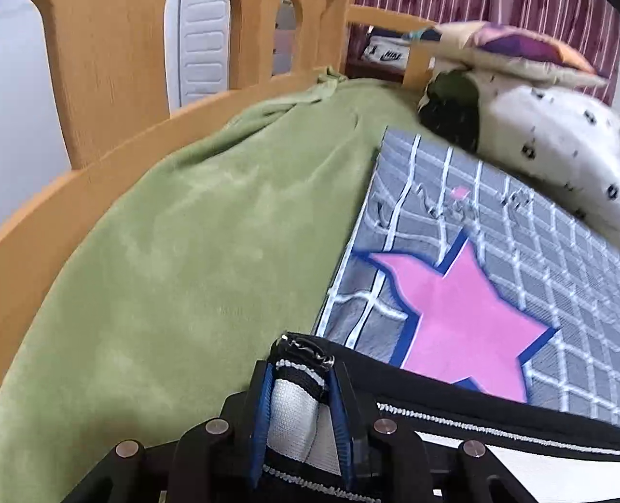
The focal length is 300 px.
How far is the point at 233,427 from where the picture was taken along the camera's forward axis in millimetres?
69

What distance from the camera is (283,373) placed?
4.40 inches

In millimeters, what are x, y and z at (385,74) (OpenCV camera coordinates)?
(365, -867, 1224)

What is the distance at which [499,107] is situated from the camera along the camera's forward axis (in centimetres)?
36.6

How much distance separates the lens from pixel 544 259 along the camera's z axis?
0.805ft

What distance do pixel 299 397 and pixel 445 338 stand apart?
0.103m

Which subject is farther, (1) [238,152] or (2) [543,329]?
(1) [238,152]

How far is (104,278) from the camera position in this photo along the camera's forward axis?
0.497 feet

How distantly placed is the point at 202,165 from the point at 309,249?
0.148 m

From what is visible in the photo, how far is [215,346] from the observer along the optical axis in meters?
0.141

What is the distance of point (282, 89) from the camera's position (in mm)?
471

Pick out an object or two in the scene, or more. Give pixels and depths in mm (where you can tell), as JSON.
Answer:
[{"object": "pants", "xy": [521, 462], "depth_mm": 91}, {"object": "green blanket", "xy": [169, 250], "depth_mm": 183}, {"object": "wooden-railed bed", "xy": [77, 57]}, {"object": "grey mat", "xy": [545, 259], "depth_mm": 246}]

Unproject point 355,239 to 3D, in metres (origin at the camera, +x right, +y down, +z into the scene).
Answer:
(0.032, -0.009, 0.211)

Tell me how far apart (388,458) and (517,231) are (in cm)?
30.7

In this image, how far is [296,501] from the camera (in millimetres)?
80

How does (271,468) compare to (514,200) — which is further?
(514,200)

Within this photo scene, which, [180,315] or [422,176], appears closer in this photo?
[180,315]

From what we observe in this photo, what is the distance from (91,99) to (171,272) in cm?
14.2
